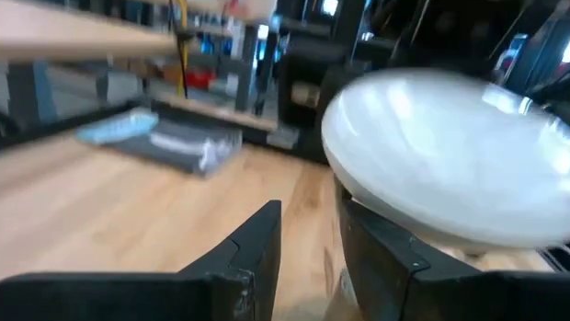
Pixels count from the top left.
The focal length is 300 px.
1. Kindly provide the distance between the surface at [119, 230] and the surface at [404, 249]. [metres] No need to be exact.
0.30 m
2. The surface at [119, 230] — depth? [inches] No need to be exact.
12 in
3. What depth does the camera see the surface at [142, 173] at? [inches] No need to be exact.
16 in
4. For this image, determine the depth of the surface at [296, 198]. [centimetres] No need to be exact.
43 cm
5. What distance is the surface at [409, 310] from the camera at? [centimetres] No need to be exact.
6 cm
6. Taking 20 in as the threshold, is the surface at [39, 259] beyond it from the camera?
no
